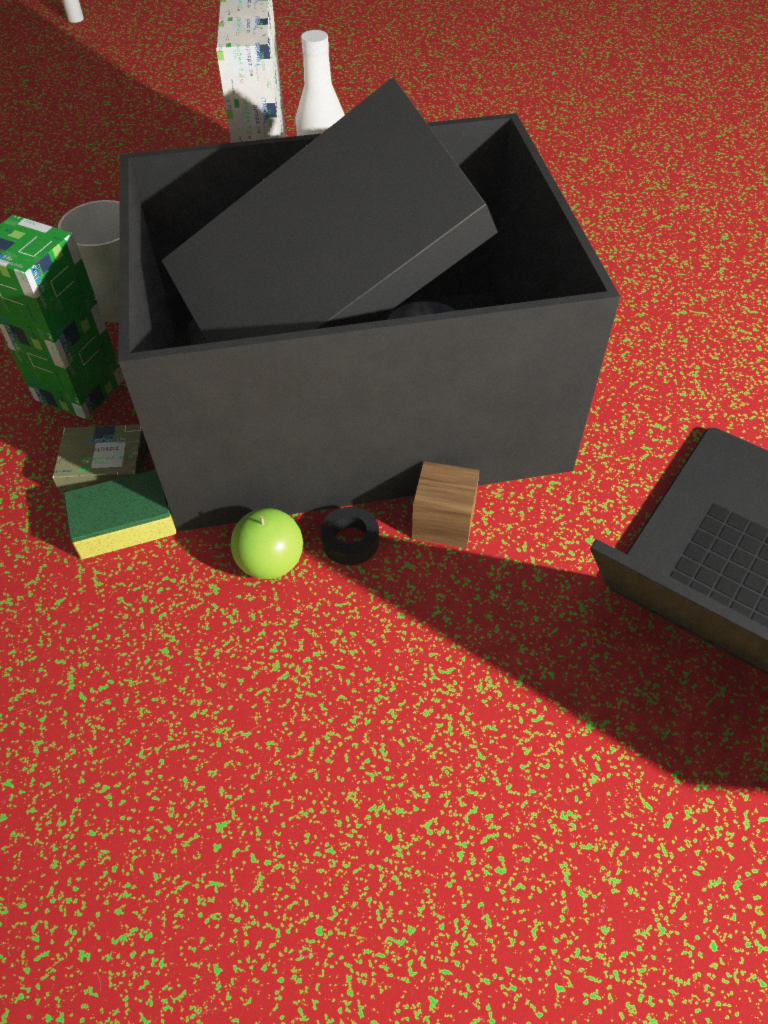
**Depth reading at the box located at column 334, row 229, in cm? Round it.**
The camera depth at the box located at column 334, row 229 is 70 cm.

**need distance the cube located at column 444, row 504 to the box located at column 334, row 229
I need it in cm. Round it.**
From the cube located at column 444, row 504 to the box located at column 334, row 229 it is 26 cm.

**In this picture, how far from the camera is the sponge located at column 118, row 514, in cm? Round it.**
The z-distance from the camera to the sponge located at column 118, row 514 is 77 cm.

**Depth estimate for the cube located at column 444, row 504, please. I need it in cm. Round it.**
In this image, the depth of the cube located at column 444, row 504 is roughly 75 cm.

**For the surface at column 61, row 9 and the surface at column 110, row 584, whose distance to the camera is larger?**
Of the surface at column 61, row 9 and the surface at column 110, row 584, the one sitting further away is the surface at column 61, row 9.

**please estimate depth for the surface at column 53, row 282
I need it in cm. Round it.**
The range from the camera to the surface at column 53, row 282 is 78 cm.

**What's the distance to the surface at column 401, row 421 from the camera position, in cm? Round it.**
The distance from the camera to the surface at column 401, row 421 is 74 cm.

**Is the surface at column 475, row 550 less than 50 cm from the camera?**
No

